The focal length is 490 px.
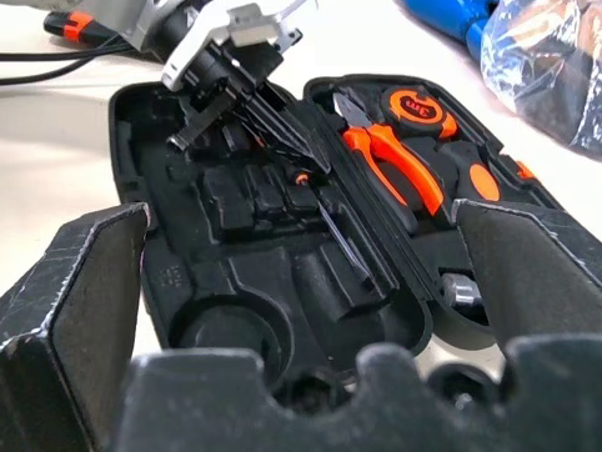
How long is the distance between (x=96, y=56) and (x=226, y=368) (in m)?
0.397

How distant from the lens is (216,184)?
29.7 centimetres

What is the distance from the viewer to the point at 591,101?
17.85 inches

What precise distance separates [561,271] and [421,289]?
20.6cm

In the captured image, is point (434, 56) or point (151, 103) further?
point (434, 56)

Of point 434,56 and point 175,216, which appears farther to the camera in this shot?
point 434,56

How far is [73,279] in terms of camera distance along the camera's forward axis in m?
0.062

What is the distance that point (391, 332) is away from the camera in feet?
0.850

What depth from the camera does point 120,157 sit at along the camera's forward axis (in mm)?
294

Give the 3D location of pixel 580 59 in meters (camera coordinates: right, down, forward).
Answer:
(0.248, -0.149, 0.447)

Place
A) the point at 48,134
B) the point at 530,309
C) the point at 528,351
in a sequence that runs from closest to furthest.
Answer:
the point at 528,351 → the point at 530,309 → the point at 48,134

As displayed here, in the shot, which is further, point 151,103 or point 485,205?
point 151,103

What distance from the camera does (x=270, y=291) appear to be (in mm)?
253

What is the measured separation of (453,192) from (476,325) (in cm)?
10.4

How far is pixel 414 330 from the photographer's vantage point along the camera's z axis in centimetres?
26.0

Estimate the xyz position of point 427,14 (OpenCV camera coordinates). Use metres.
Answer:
(0.145, -0.244, 0.567)

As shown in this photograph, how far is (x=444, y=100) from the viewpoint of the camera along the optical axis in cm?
42.9

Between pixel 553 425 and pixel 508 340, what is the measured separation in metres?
0.045

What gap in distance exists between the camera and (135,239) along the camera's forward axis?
91mm

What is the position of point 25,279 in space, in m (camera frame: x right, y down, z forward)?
(-0.037, 0.007, 0.064)

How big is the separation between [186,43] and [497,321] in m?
0.243

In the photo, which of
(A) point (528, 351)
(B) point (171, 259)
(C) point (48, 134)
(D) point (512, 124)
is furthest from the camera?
(D) point (512, 124)
